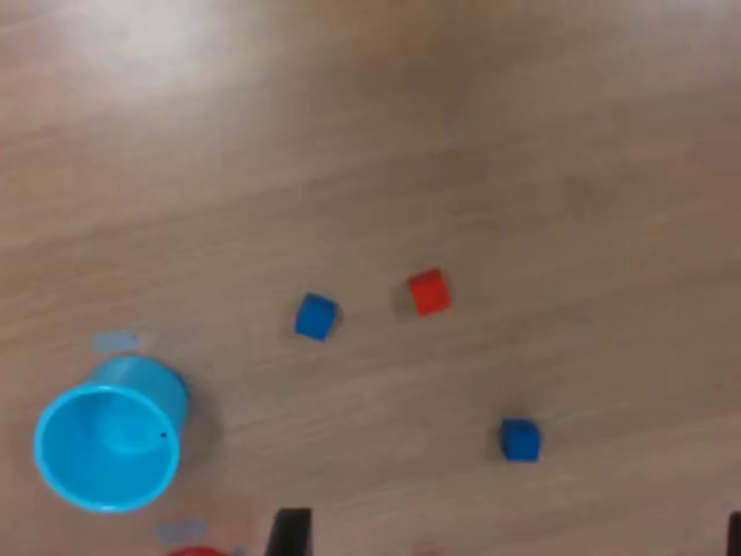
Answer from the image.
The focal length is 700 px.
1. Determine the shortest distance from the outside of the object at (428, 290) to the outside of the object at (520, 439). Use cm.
12.1
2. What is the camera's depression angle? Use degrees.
74
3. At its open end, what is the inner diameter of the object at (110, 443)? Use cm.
9.0
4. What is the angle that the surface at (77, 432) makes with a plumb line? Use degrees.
14
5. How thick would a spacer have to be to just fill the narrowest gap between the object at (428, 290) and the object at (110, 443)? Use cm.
18.6
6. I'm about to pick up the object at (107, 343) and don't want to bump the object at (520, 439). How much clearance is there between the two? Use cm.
29.8
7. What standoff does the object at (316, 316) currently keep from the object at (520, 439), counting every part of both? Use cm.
17.0
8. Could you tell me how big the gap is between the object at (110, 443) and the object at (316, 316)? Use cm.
9.9
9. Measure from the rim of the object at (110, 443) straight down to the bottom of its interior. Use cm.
6.8
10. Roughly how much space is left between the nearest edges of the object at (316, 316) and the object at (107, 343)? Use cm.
12.5
